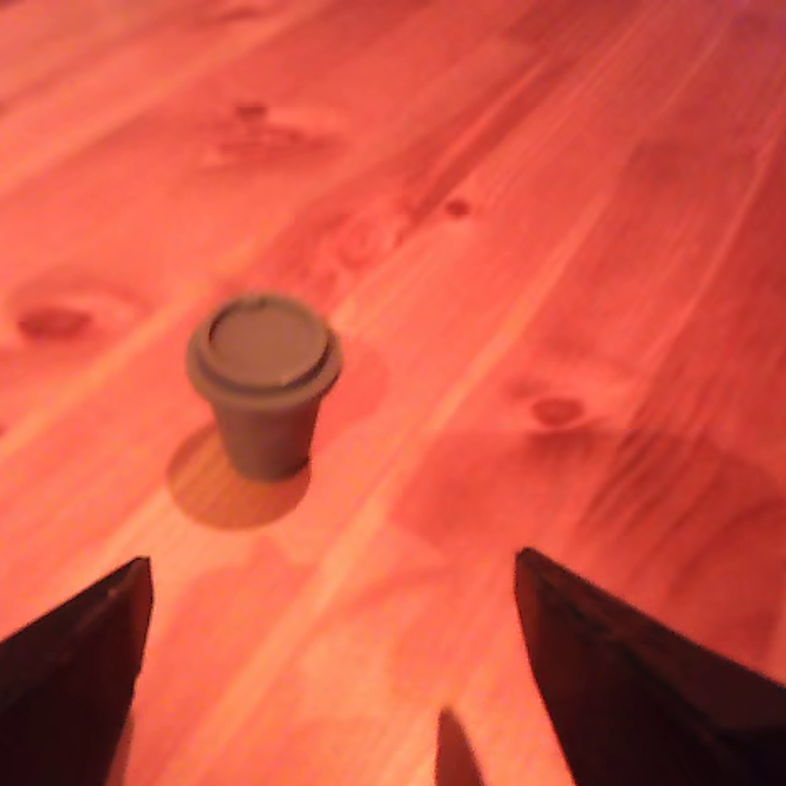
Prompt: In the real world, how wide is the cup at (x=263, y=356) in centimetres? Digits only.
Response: 3.2

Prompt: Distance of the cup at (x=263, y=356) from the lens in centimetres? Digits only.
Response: 17.0

